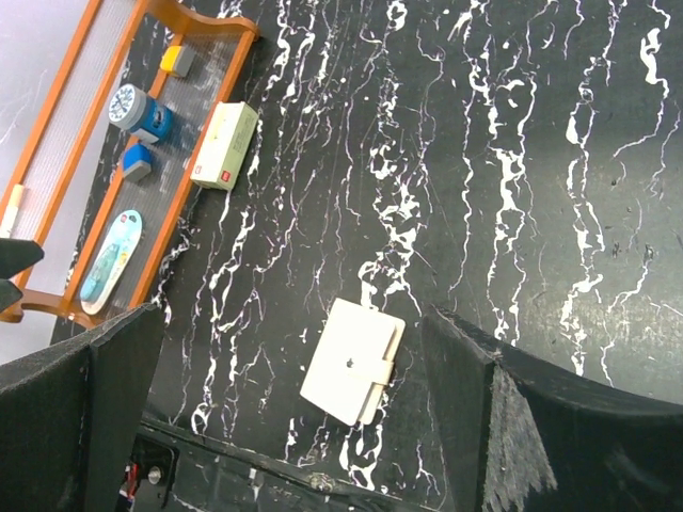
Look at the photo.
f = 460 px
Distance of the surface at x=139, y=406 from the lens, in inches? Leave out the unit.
4.8
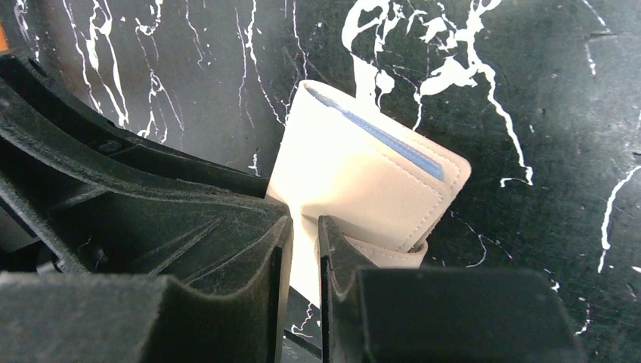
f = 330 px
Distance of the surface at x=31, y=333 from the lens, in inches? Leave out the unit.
1.2
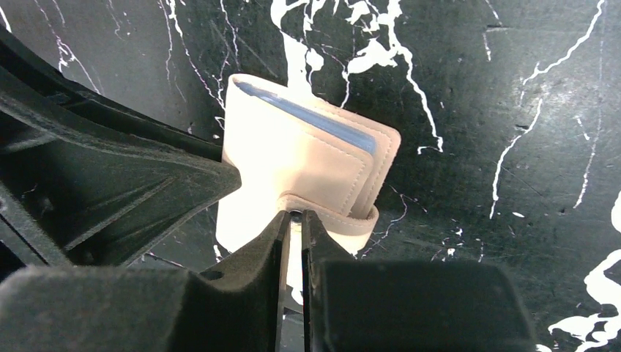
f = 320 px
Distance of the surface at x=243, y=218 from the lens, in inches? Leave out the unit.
7.0
